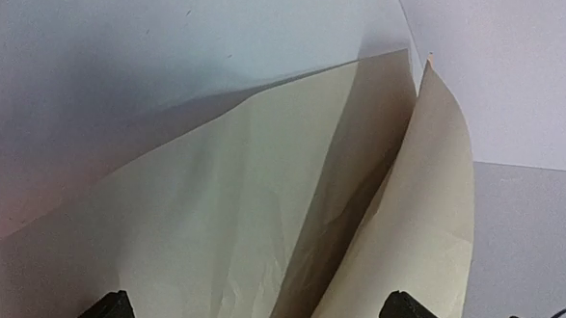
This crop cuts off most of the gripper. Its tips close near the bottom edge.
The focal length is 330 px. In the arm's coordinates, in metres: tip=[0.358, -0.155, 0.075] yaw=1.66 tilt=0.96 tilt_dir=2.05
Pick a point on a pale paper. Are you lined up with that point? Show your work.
Pale paper: pixel (193, 228)
Spot straight below the gripper: (136, 247)
Gap right in the image ≈ 0.033 m
Gap up in the image ≈ 0.000 m
Image right, in the arm's axes = (cos(yaw), sin(yaw)) = (cos(1.66), sin(1.66)) = (-0.089, 0.996)
Image up, in the arm's axes = (-sin(yaw), cos(yaw)) = (-0.996, -0.089)
Move = gap right × image right + gap up × image up = 0.033 × (-0.089, 0.996) + 0.000 × (-0.996, -0.089) = (-0.003, 0.033) m
Goal = tip + move = (0.358, -0.155) + (-0.003, 0.033) = (0.355, -0.122) m
Distance to move = √((-0.003)² + 0.033²) = 0.033 m
Lined up (within 0.02 m)? 0.033 ≥ 0.02, so no
